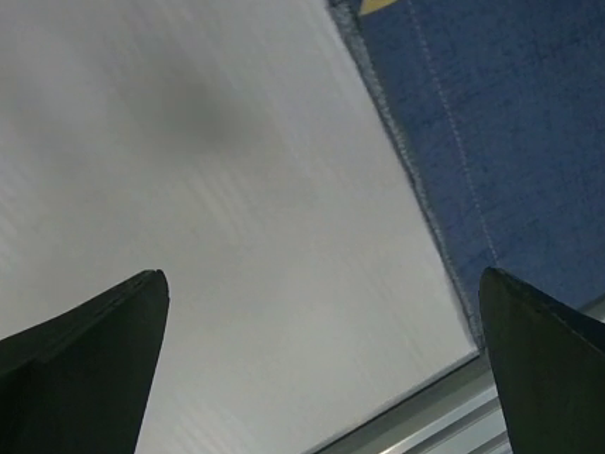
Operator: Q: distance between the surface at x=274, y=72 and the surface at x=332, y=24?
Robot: Around 1.0 inches.
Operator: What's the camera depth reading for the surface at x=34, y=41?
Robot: Around 6.6 inches.
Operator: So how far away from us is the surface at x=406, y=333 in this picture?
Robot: Around 10.3 inches.
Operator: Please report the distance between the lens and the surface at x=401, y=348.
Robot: Around 10.4 inches.
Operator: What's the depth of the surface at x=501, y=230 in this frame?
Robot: Around 9.7 inches.
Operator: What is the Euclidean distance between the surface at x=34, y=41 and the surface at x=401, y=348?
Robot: Around 7.8 inches.
